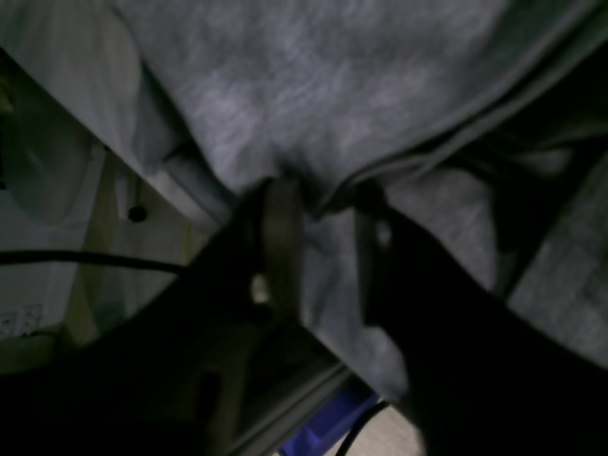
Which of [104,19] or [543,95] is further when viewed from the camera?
[104,19]

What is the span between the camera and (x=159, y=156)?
198 millimetres

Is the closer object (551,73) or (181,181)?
(551,73)

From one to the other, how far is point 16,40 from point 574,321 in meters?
0.447

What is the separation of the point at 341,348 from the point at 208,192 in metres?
0.098

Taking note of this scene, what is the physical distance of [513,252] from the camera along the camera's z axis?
95 millimetres

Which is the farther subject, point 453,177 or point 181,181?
point 181,181

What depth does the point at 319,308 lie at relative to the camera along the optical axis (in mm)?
137

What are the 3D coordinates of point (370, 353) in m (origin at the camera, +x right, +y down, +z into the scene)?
(0.024, 0.045, 0.123)

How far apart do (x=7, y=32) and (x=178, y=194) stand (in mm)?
292

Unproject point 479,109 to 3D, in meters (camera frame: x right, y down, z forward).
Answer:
(0.049, -0.033, 0.094)

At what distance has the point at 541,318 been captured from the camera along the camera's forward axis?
8.7cm

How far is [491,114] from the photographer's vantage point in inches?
3.68

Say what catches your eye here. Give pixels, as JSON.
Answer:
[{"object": "T-shirt", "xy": [301, 76]}]

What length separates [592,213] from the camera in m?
0.079

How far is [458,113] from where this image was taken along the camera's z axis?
0.316 ft

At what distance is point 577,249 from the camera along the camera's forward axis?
0.082 meters

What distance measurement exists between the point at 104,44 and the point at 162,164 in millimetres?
122
